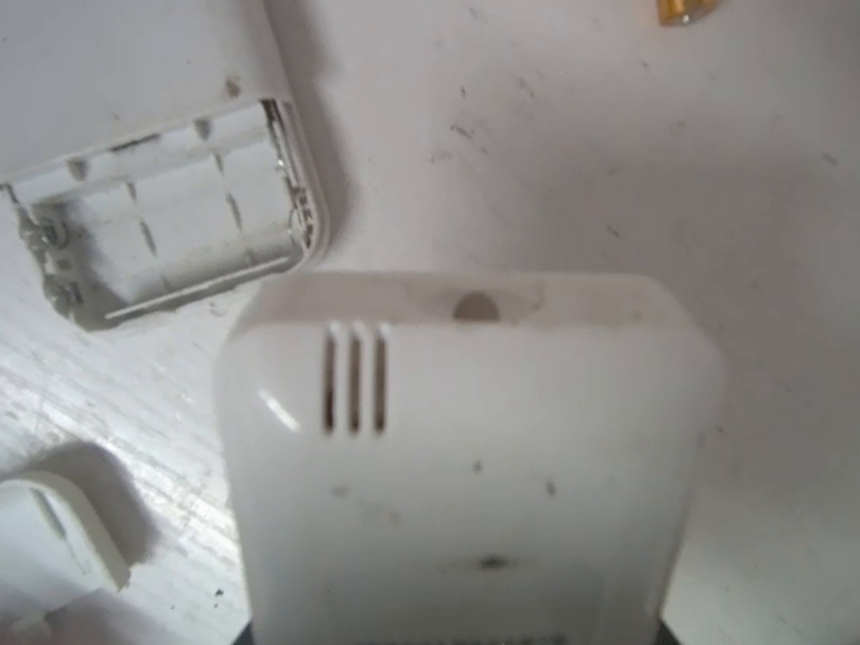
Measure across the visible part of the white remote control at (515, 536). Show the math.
Real span ≈ 5.0 cm
Opposite edges: (239, 536), (682, 536)
Span in the image = 682 − 239 = 443 px
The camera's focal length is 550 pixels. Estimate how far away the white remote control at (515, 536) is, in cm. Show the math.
Distance from the camera = focal length × real span ÷ span in the image = 550 × 5.0 ÷ 443 = 6.2 cm
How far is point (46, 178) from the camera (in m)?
0.10
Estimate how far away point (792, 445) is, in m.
0.13
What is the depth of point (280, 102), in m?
0.10
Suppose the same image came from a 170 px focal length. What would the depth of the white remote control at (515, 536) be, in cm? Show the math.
Distance from the camera = focal length × real span ÷ span in the image = 170 × 5.0 ÷ 443 = 1.9 cm
